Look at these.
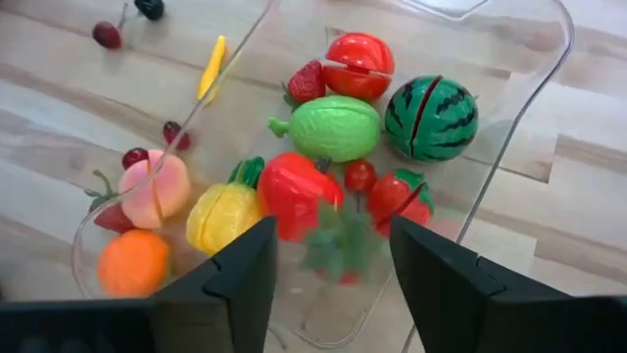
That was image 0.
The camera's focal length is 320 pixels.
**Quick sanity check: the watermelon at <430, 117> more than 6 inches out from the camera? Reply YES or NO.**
YES.

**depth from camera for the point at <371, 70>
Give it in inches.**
9

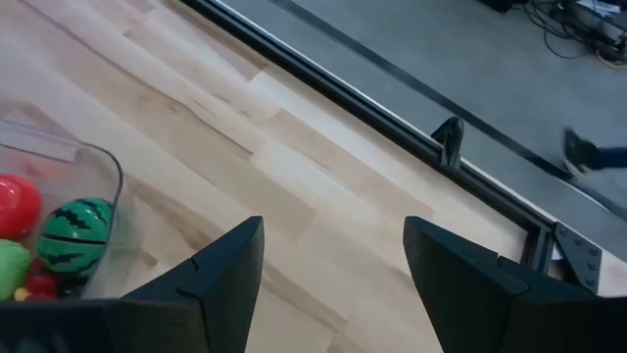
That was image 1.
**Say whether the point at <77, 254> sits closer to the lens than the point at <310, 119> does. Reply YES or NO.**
YES.

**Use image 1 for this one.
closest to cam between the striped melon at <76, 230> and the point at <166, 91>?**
striped melon at <76, 230>

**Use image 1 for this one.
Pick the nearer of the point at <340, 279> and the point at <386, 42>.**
point at <340, 279>

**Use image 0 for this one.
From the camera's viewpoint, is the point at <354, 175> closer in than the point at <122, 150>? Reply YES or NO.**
YES.

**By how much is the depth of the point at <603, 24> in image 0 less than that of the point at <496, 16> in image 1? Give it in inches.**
76

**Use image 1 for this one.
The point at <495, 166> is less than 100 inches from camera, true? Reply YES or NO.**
YES.

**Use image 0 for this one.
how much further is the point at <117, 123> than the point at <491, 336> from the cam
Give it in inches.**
9

